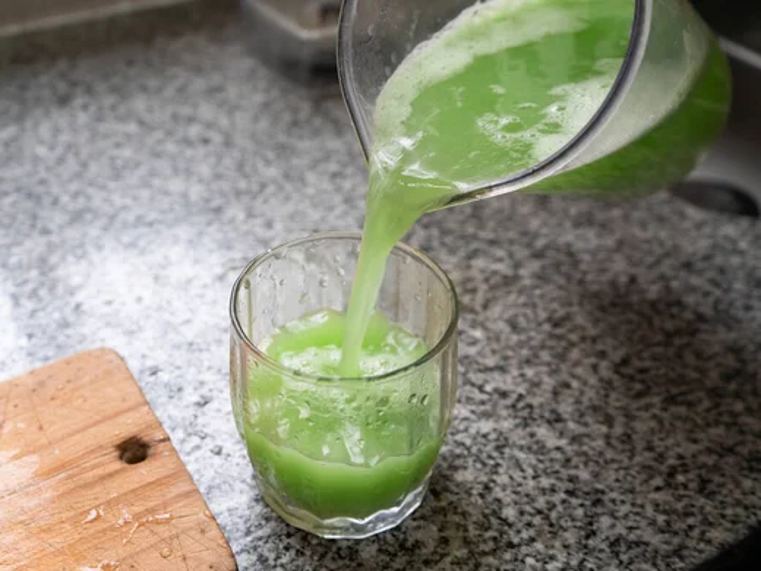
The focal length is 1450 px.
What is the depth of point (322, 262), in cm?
56.6
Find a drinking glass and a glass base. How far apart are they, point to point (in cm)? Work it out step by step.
Drinking glass: pixel (341, 418), depth ≈ 49.9 cm
Glass base: pixel (343, 521), depth ≈ 52.5 cm
Offset across the image ≈ 4.0 cm
Depth offset = 52.5 − 49.9 = 2.6 cm
Total distance = √(offset across the image² + depth offset²) = √(4.0² + 2.6²) = 4.8 cm
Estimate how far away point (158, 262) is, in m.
0.67
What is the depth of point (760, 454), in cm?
57.0
